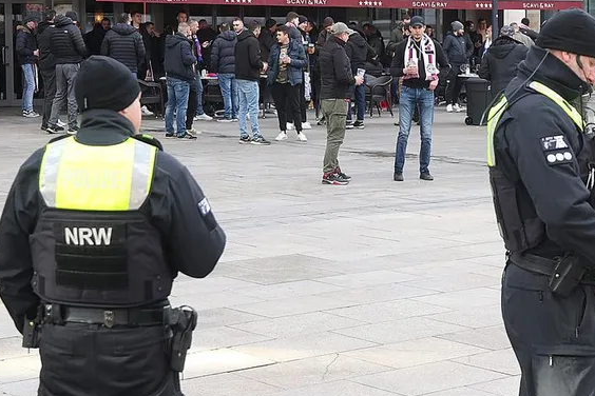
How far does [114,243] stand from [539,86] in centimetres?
129

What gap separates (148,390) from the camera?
164 inches

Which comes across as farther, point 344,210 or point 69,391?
point 344,210

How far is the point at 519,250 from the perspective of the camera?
13.9ft

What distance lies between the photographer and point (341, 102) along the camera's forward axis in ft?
51.2

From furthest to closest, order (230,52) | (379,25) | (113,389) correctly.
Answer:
(379,25), (230,52), (113,389)

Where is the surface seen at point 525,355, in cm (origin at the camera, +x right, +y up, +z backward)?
(66, -46, -429)

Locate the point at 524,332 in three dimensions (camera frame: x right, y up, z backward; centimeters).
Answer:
(65, -39, -424)

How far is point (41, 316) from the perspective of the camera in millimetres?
4327

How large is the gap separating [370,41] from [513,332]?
24.6 m

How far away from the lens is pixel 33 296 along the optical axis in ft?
14.4

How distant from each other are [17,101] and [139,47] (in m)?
7.58

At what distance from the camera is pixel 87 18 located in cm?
2900

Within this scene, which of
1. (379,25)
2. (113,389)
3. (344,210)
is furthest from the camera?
(379,25)

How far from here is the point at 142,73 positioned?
80.1 ft

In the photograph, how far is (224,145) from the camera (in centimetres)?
2073

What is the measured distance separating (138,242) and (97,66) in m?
0.57

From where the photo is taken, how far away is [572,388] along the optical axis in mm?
4178

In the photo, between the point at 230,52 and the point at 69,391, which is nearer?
the point at 69,391

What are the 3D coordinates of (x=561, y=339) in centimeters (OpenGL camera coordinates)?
(75, -40, -419)

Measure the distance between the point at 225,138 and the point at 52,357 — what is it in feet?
58.8

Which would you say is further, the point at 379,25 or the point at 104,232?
the point at 379,25

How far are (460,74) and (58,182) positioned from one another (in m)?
23.6
